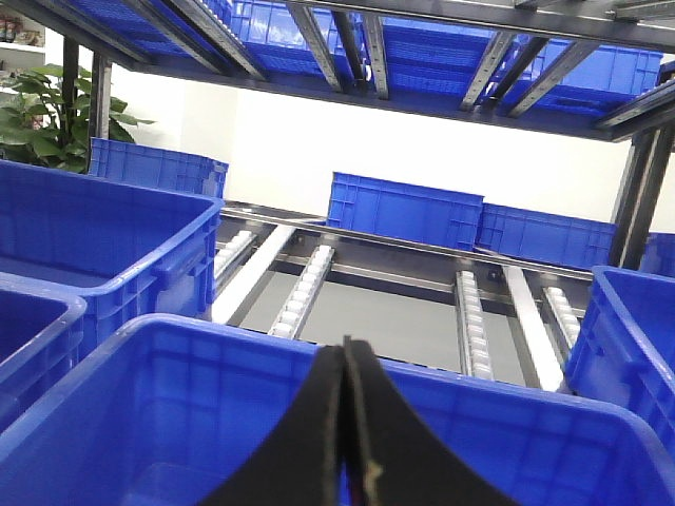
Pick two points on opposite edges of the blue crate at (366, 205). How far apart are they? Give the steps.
Actual span ≈ 42.4 cm
Opposite edges: (330, 199), (477, 223)
Apparent span = √((477 − 330)² + (223 − 199)²) = 149 px
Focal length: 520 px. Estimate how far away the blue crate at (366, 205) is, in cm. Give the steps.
Distance = focal length × actual span / apparent span = 520 × 42.4 / 149 = 148.0 cm
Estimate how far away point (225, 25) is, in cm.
154.9
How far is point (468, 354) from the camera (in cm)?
78.2
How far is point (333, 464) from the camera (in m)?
0.071
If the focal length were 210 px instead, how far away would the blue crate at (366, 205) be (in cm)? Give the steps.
Distance = focal length × actual span / apparent span = 210 × 42.4 / 149 = 59.8 cm
